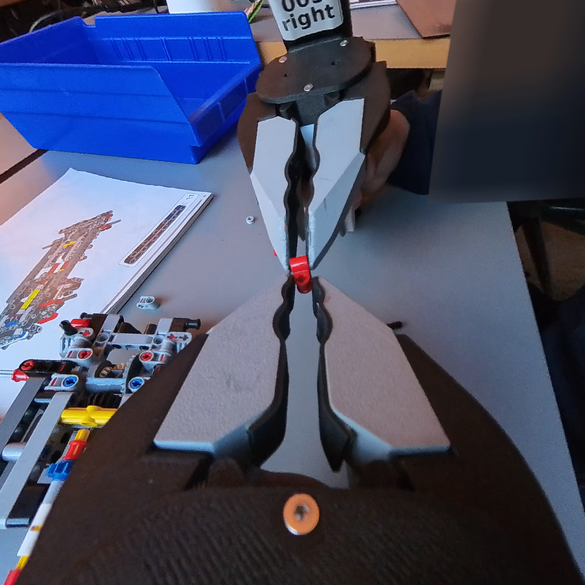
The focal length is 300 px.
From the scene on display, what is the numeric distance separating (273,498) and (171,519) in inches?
0.66

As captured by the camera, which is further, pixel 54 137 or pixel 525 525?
pixel 54 137

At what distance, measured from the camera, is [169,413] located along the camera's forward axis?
2.77 inches

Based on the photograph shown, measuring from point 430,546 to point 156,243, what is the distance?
0.296 metres

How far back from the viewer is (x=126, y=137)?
378mm

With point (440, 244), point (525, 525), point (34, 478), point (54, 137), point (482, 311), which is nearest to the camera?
point (525, 525)

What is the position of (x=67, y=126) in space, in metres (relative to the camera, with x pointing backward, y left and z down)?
(-0.393, 0.277, -0.202)

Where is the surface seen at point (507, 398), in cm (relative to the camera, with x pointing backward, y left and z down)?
(-16.9, -12.9, 6.4)

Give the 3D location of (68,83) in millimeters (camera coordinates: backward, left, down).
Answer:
(-339, 235, -219)

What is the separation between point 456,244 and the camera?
252mm

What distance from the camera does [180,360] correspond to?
8.6cm

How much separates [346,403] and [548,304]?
343 millimetres

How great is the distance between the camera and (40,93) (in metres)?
0.363

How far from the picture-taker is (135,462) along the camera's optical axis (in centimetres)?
6.1

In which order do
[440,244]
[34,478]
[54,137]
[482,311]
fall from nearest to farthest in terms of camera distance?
[34,478], [482,311], [440,244], [54,137]

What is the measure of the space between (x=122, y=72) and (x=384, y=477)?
39.7 centimetres

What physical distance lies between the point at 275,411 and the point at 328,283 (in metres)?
0.063

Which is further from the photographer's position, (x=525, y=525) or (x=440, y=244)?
(x=440, y=244)

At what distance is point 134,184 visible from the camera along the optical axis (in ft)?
1.172

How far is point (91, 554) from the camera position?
4.5cm

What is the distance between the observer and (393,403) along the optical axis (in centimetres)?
7.1

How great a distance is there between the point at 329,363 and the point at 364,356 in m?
0.011

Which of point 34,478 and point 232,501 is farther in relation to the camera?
point 34,478
